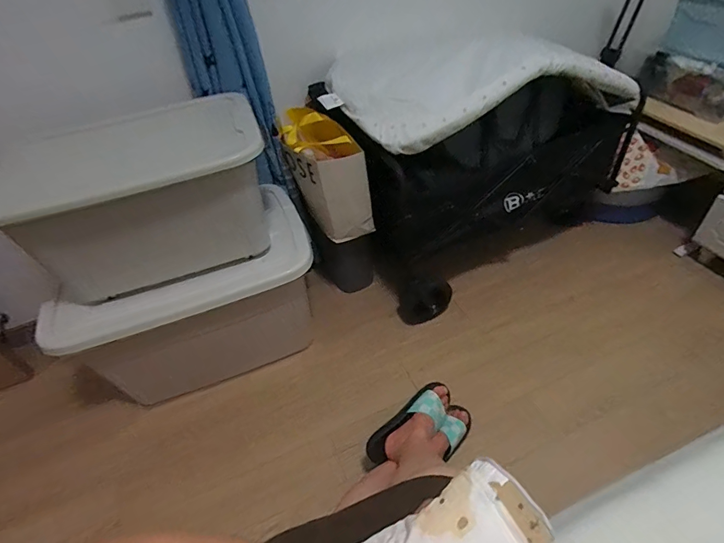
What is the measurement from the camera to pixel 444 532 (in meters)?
0.263

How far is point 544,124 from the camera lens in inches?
43.33

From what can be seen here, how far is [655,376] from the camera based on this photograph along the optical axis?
3.579 feet

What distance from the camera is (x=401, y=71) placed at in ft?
3.487

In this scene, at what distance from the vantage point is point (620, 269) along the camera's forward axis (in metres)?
1.420

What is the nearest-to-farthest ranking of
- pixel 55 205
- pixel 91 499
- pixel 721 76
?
pixel 55 205 → pixel 91 499 → pixel 721 76

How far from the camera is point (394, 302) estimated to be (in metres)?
1.297

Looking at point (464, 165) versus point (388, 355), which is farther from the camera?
point (388, 355)

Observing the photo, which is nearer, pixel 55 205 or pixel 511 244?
pixel 55 205

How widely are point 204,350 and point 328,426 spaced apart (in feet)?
1.274

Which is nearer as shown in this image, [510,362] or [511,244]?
[510,362]

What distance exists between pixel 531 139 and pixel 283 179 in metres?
0.712

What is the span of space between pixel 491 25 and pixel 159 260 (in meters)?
1.287

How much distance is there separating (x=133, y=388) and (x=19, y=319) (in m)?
0.514

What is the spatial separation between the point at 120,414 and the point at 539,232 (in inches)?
57.07

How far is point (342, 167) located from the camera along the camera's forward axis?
1.022 meters

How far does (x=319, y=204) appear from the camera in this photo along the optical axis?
1.119 meters

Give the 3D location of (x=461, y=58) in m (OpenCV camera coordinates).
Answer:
(0.253, -0.540, 1.019)

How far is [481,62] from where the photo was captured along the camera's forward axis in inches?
38.56

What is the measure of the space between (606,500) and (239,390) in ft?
3.025

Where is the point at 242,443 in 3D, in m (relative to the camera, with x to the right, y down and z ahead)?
(-0.314, 0.452, 1.059)

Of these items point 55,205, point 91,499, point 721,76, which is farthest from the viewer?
point 721,76

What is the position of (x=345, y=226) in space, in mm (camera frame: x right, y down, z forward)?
(-47, -126, 1134)
